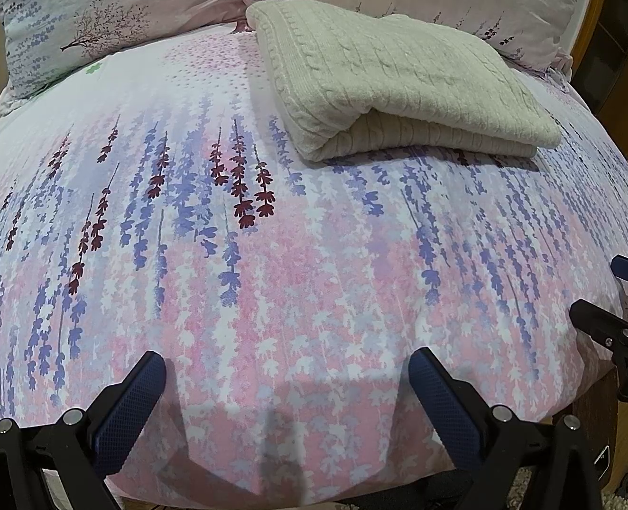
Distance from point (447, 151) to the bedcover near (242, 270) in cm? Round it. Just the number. 15
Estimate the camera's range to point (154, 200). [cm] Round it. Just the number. 14
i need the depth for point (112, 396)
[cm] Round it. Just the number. 6
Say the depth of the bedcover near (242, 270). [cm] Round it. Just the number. 13
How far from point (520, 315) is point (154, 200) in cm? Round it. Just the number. 21
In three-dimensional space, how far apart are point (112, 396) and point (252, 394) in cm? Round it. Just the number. 5
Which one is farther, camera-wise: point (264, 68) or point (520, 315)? point (264, 68)
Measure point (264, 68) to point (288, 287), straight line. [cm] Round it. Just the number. 20
